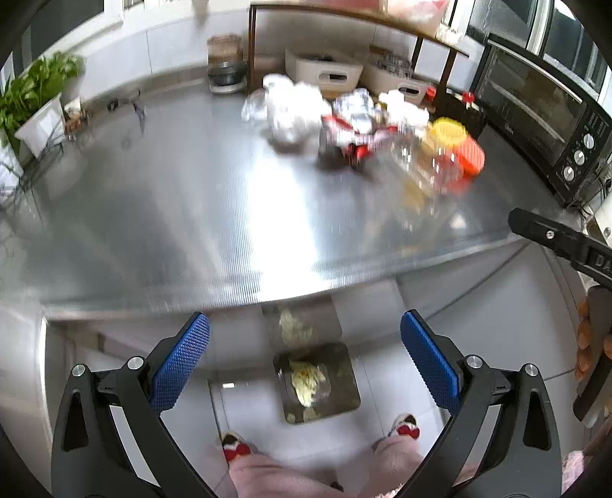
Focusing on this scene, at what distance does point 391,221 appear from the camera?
8.85 inches

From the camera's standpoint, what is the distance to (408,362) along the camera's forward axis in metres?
0.889

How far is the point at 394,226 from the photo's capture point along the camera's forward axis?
0.221 metres

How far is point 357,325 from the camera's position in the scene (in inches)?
18.81

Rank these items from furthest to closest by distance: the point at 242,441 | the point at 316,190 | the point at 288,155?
the point at 242,441 > the point at 288,155 > the point at 316,190

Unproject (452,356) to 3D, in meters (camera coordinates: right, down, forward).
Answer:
(0.054, 0.040, 0.068)

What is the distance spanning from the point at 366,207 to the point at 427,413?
1.055 meters

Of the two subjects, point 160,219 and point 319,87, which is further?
point 319,87

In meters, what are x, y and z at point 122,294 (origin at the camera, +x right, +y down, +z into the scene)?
(-0.156, 0.040, 0.152)

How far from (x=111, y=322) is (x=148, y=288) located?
0.178 ft

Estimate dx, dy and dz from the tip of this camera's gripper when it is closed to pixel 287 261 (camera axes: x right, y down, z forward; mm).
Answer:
(-15, -24, 58)

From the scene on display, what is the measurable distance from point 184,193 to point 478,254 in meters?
0.336

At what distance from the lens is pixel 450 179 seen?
0.268m

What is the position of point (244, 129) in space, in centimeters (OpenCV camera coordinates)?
(-8.8, -16.9, 29.9)

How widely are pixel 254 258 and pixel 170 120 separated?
32.6 centimetres

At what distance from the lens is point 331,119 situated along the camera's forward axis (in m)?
0.213

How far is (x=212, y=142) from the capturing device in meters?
0.275

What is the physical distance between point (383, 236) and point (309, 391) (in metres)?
0.494

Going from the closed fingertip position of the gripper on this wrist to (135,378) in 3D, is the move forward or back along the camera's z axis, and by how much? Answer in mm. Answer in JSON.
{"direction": "back", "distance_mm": 76}

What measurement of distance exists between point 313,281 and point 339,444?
35.91 inches

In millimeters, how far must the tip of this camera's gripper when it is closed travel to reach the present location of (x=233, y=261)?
82

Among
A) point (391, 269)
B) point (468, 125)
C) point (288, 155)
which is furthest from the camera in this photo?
point (468, 125)

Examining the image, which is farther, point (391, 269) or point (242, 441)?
point (242, 441)

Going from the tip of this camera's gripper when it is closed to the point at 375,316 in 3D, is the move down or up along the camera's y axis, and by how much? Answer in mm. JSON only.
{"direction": "down", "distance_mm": 105}

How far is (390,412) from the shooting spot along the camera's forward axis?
762 mm

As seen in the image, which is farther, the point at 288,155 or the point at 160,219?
the point at 288,155

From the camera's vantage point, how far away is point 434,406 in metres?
0.767
